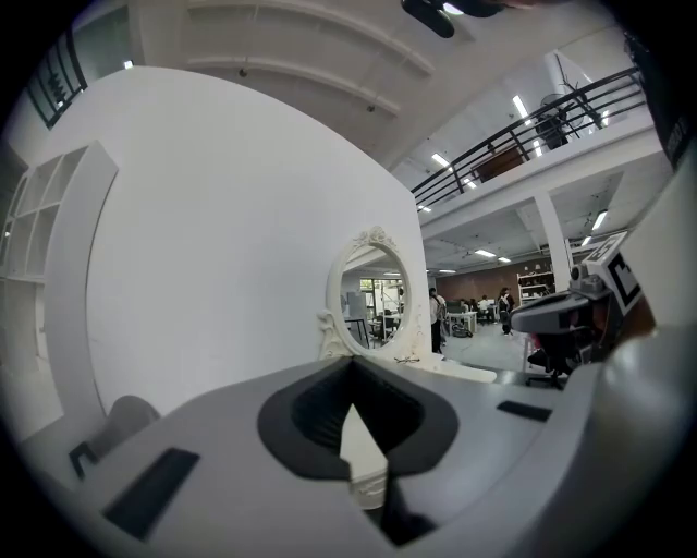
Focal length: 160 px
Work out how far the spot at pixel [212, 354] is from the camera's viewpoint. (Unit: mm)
509 mm
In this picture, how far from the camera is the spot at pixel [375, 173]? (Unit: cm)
103.6 cm
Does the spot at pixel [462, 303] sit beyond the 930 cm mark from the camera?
no
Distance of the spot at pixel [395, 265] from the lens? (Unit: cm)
98.3 cm
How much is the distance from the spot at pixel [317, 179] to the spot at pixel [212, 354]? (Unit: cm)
96.7 cm
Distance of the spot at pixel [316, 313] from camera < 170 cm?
yes
